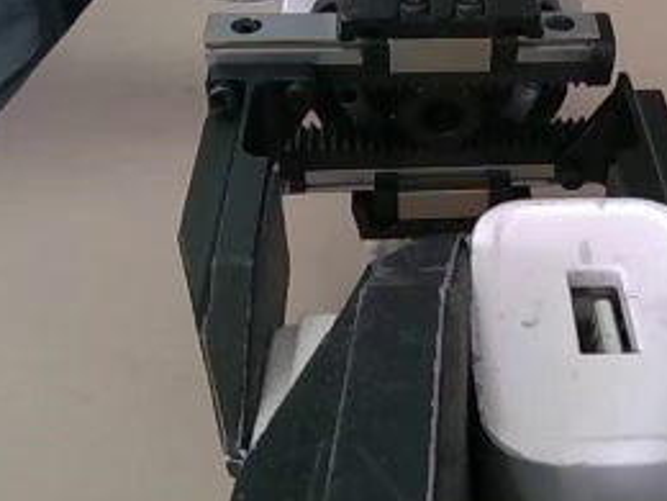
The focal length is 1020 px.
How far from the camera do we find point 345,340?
77 millimetres

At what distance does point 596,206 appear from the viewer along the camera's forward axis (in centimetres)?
9.4

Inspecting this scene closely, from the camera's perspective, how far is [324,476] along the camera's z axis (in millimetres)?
64

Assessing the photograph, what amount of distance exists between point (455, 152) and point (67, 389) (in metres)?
0.087

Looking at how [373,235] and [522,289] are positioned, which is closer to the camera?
[522,289]

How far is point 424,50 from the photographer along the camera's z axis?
17.4 centimetres

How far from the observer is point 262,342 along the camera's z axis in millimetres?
159

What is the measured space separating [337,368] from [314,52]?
0.111m

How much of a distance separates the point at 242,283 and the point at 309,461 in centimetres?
9.0

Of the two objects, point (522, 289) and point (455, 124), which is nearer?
point (522, 289)

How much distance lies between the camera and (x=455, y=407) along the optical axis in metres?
0.069

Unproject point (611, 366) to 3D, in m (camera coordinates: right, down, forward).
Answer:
(0.022, 0.009, 0.077)

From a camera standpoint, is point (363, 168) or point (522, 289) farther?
point (363, 168)

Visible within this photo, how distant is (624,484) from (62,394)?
0.153 metres

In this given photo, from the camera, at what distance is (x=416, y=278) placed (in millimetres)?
85

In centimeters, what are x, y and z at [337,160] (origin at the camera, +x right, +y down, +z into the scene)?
(0.1, -1.7, 19.3)

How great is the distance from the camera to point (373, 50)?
0.572 feet

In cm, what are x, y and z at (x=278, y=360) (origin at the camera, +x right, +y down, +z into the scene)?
(-0.8, 1.6, 15.6)

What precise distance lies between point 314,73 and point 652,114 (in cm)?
6.1

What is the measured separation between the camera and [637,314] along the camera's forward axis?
0.081 meters
